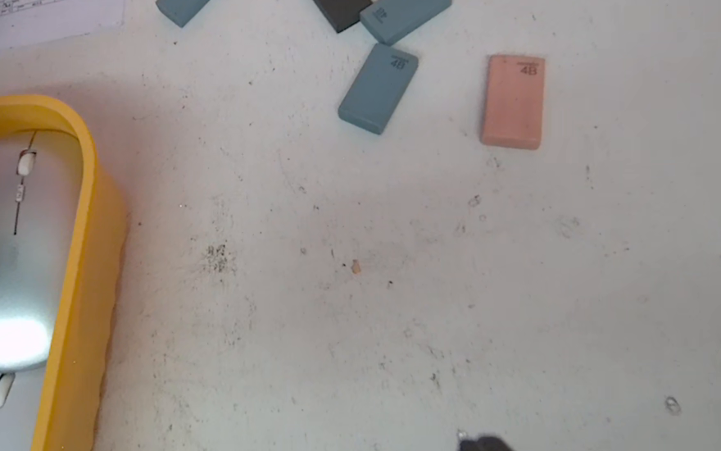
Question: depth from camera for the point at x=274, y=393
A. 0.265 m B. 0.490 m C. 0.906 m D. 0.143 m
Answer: A.

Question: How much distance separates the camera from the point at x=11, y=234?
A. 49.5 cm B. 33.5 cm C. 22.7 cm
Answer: C.

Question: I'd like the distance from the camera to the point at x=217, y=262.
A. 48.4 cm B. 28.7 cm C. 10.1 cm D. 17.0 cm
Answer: B.

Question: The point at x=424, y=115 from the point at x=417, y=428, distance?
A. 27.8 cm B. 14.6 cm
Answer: B.

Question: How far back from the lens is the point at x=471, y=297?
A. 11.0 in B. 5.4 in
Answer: A.

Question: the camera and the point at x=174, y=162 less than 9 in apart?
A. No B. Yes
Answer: A.

